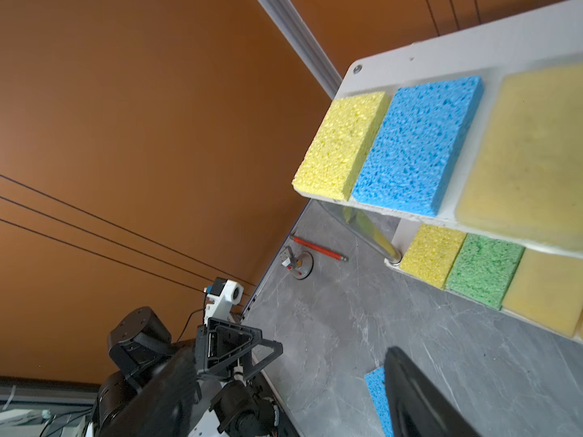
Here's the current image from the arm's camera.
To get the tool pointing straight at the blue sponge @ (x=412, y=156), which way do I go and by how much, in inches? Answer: Move 4.4 inches right and 0.6 inches up to align with the blue sponge @ (x=412, y=156).
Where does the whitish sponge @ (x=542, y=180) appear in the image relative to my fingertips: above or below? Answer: The whitish sponge @ (x=542, y=180) appears above the fingertips in the image.
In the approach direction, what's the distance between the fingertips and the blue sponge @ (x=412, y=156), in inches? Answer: The blue sponge @ (x=412, y=156): 6.6 inches.
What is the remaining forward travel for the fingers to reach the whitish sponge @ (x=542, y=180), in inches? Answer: Around 3.5 inches to go.
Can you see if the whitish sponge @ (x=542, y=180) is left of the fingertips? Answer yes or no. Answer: No
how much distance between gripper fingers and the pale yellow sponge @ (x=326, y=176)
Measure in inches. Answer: My estimate: 8.7 inches.
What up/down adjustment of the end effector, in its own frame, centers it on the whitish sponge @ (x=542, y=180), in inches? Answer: 1.0 inches up relative to the gripper axis.
